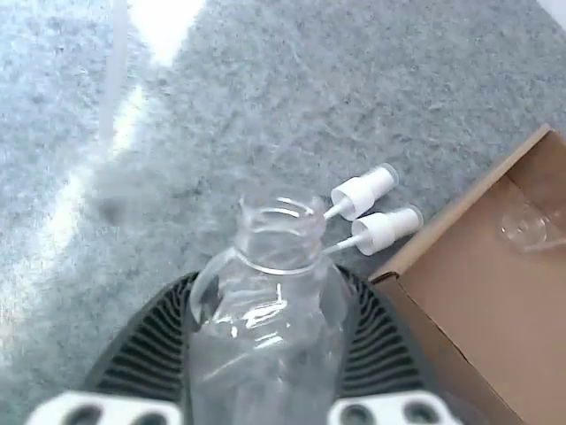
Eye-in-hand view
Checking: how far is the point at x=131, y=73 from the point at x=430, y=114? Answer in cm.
Close to 21.7cm.
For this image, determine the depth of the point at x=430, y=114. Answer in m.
Roughly 0.305m from the viewpoint.
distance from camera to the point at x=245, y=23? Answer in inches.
Its depth is about 11.8in.
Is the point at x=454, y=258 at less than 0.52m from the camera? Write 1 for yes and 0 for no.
1
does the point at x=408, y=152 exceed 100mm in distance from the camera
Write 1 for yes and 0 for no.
1
